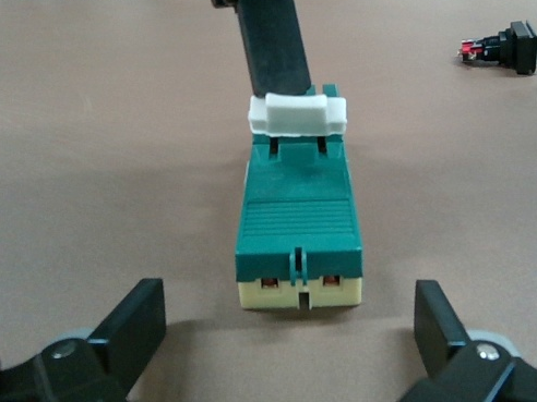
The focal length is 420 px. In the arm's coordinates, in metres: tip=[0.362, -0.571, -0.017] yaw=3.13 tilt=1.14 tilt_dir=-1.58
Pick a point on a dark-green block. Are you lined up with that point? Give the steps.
Dark-green block: at (296, 216)
Where the gripper would land if lowered vertically: (290, 304)
Gap right in the picture ≈ 0.003 m
Gap up in the picture ≈ 0.010 m
Picture right, in the arm's axes = (cos(yaw), sin(yaw)) = (cos(3.13), sin(3.13)) = (-1.000, 0.012)
Picture up, in the arm's axes = (-sin(yaw), cos(yaw)) = (-0.012, -1.000)
Move = gap right · picture right + gap up · picture up = 0.003 · (-1.000, 0.012) + 0.010 · (-0.012, -1.000) = (-0.003, -0.010) m
Target = tip + move = (0.362, -0.571) + (-0.003, -0.010) = (0.359, -0.581) m
Distance to move = √((-0.003)² + (-0.010)²) = 0.010 m
Lined up (within 0.02 m)? 0.010 < 0.02, so yes
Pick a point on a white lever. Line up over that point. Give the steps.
White lever: at (296, 112)
Where the gripper would land if lowered vertically: (290, 304)
Gap right in the picture ≈ 0.002 m
Gap up in the picture ≈ 0.055 m
Picture right, in the arm's axes = (cos(yaw), sin(yaw)) = (cos(3.13), sin(3.13)) = (-1.000, 0.012)
Picture up, in the arm's axes = (-sin(yaw), cos(yaw)) = (-0.012, -1.000)
Move = gap right · picture right + gap up · picture up = 0.002 · (-1.000, 0.012) + 0.055 · (-0.012, -1.000) = (-0.003, -0.055) m
Target = tip + move = (0.362, -0.571) + (-0.003, -0.055) = (0.359, -0.626) m
Distance to move = √((-0.003)² + (-0.055)²) = 0.055 m
Lined up before the move (within 0.02 m)? 0.055 ≥ 0.02, so no
